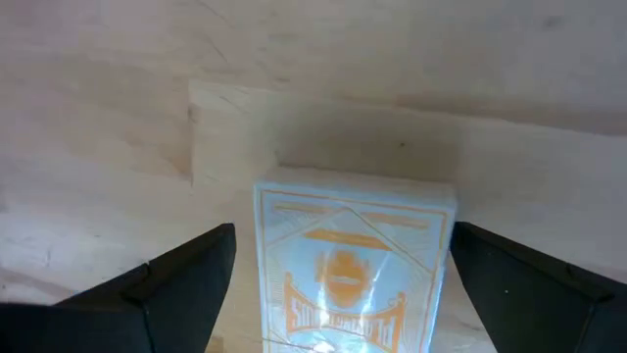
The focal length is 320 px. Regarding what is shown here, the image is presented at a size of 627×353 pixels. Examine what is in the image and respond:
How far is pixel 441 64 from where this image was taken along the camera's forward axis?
101 mm

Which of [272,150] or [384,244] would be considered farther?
[272,150]

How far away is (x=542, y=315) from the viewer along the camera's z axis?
0.069m

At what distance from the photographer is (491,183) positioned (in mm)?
108

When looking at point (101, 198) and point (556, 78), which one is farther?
point (101, 198)

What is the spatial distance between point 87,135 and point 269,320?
122 mm

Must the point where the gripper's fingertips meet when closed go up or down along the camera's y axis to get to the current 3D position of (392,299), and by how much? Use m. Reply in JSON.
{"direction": "down", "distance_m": 0.022}

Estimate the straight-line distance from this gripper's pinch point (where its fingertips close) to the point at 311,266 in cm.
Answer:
1.7

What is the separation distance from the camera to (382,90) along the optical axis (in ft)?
0.355

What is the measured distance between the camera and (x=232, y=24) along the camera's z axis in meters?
0.114

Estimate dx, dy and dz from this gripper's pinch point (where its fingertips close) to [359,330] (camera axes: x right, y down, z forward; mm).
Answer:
(6, 37, 8)

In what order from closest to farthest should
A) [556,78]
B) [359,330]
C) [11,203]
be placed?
[556,78]
[359,330]
[11,203]

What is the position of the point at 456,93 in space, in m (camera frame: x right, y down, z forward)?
(0.045, -0.028, 0.102)

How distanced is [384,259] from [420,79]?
0.060 metres

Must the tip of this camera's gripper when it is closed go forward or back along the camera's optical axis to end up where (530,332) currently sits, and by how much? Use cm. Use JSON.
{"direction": "back", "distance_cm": 3.7}

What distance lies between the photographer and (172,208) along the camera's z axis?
0.151 m

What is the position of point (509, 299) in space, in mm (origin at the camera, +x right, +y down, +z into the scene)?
(49, 30, 79)

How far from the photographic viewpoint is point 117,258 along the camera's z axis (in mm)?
174

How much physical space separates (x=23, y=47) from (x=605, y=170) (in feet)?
0.775

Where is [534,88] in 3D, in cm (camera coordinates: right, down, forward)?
(6.7, -2.8, 9.6)

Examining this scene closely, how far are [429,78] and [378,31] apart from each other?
2.3cm

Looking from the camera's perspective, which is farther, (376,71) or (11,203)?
(11,203)

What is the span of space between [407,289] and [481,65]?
0.076 metres

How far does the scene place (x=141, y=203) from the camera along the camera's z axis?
0.156 metres

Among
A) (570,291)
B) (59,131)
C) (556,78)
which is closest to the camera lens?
(570,291)

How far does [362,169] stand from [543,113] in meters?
0.060

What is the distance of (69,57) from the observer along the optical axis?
139 millimetres
